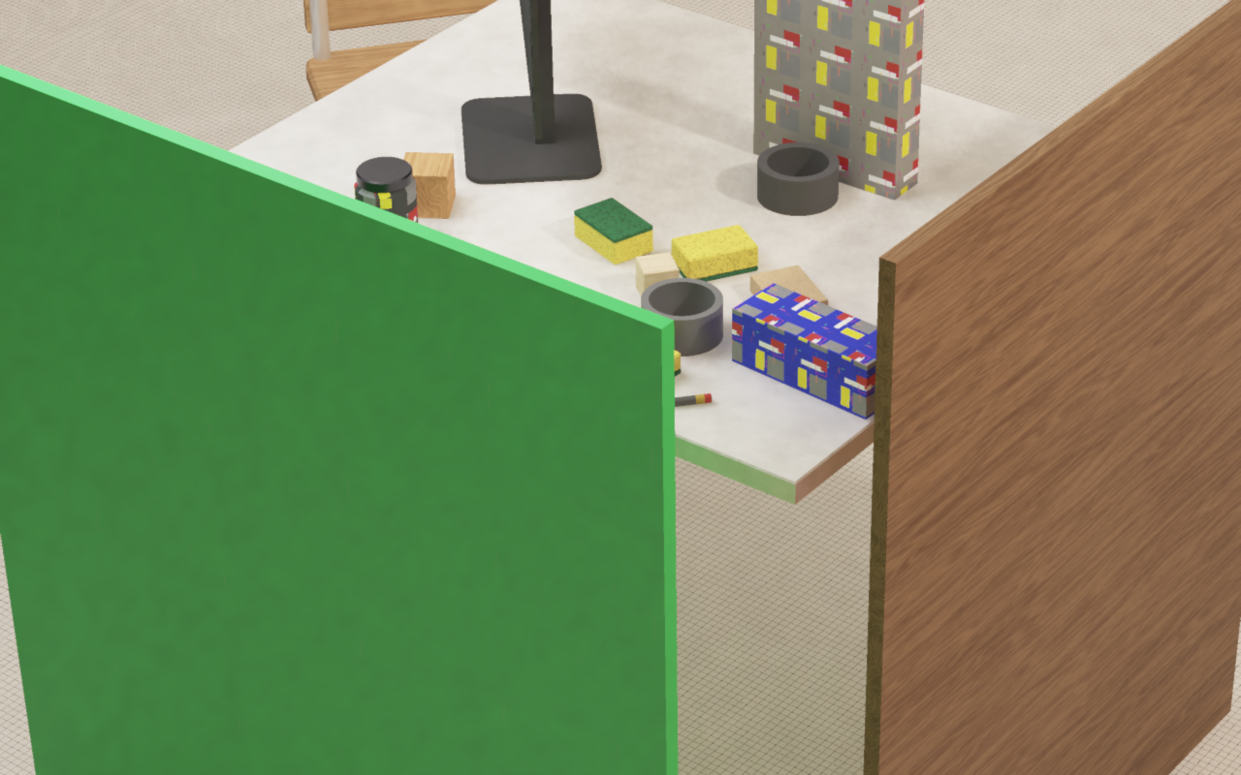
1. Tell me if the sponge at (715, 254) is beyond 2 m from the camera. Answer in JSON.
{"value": true}
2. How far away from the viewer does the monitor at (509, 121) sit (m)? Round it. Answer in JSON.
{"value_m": 4.1}
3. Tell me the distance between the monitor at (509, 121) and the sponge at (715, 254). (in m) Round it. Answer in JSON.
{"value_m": 0.5}
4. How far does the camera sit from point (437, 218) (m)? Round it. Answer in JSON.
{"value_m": 3.9}
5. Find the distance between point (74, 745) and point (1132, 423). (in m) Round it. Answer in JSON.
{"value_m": 1.4}
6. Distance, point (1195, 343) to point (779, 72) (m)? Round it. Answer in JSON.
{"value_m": 0.6}
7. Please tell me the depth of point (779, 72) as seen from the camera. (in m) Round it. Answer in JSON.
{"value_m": 4.0}
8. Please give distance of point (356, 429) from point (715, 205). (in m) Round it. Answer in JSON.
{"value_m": 0.7}
